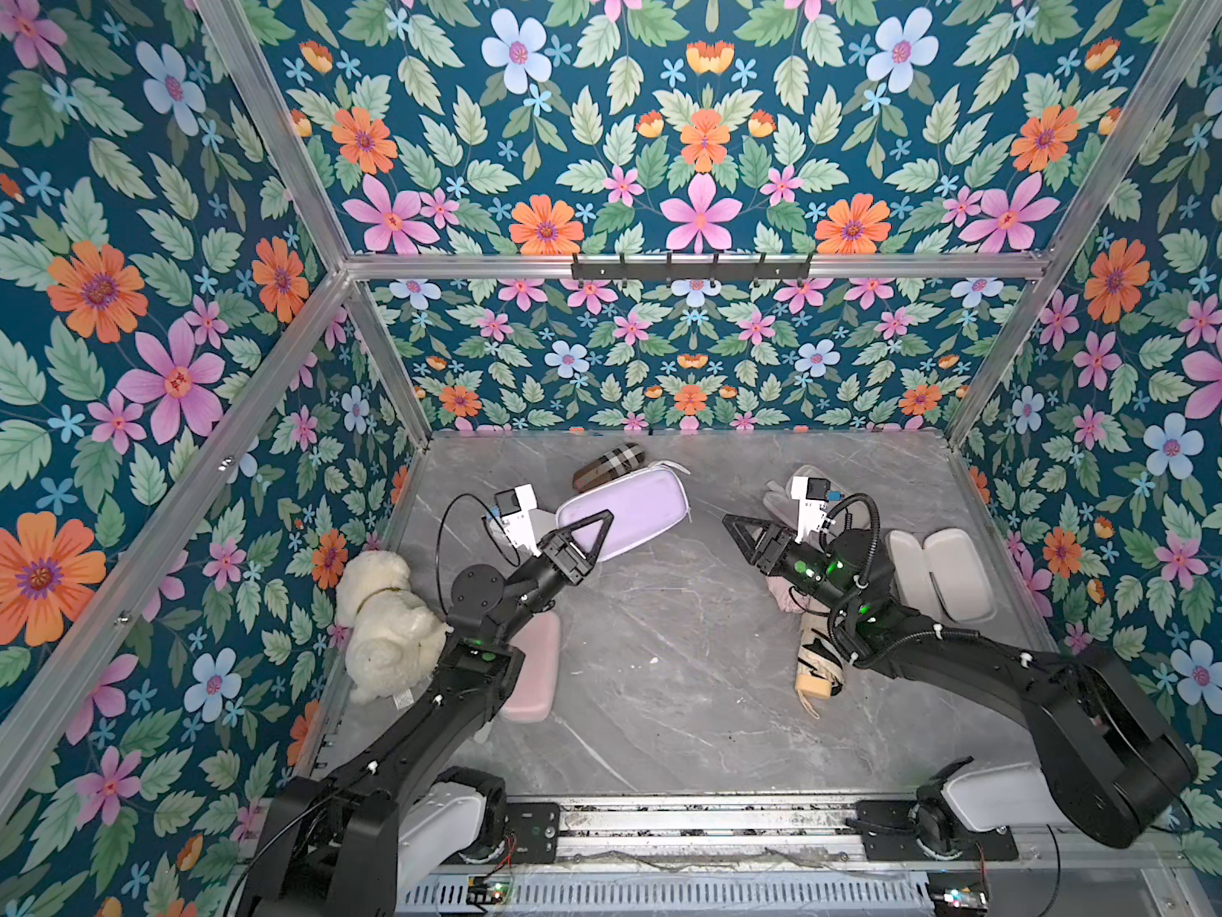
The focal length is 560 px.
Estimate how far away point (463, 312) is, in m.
1.032
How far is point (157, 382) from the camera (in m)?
0.636
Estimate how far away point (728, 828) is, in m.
0.768
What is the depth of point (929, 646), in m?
0.587
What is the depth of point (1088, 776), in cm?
43.3
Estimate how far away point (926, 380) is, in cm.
116.6
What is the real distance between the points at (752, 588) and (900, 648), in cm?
39.0
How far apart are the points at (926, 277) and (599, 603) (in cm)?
81.4
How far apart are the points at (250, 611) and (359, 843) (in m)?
0.519
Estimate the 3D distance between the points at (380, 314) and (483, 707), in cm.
78.7
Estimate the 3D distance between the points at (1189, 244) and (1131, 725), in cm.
63.9
